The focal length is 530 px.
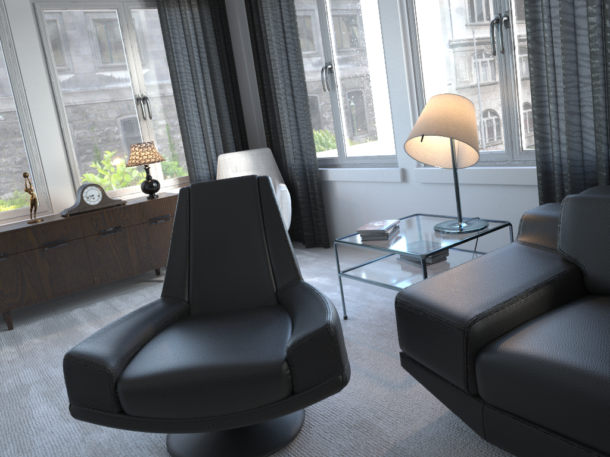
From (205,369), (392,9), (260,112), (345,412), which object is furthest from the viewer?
(260,112)

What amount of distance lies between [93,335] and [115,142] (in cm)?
261

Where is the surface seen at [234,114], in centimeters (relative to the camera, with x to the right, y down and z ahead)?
(-59, -78, 442)

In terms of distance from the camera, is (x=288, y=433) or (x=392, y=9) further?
(x=392, y=9)

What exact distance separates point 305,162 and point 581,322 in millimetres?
2808

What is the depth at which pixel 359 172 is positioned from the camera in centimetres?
365

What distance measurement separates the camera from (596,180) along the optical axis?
7.55ft

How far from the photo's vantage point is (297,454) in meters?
1.63

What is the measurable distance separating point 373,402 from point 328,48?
2618 mm

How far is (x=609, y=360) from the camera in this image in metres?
1.20

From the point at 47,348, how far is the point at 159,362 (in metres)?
1.60

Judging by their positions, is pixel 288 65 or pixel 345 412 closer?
pixel 345 412

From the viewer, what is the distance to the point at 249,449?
1.63 metres

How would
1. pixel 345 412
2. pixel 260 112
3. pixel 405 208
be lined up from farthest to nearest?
pixel 260 112, pixel 405 208, pixel 345 412

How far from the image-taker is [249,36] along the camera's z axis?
451cm

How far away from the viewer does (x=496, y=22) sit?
2603 mm

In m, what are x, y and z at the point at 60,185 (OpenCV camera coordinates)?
(-1.75, -0.15, 3.77)

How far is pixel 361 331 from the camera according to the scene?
96.6 inches

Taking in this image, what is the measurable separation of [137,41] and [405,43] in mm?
2109

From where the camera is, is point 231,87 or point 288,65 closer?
point 288,65

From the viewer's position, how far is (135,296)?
3.57 metres

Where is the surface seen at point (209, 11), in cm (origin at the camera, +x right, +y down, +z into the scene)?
(-76, -157, 422)

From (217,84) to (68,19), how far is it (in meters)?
1.15
